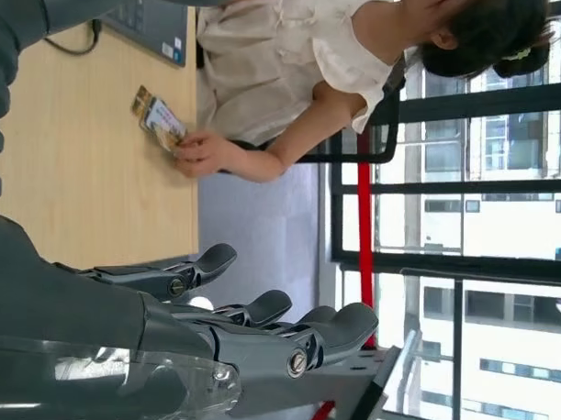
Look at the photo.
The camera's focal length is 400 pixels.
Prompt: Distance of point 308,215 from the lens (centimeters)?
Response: Its depth is about 320.2 centimeters.

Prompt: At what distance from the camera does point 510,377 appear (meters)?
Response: 3.193 meters.

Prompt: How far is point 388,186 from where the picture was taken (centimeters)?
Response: About 345.3 centimeters from the camera.

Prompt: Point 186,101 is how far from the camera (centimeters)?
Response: Close to 68.9 centimeters.

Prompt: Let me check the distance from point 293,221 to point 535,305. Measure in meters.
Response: Best guess: 1.984 meters.

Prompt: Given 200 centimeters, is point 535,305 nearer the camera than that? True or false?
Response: false

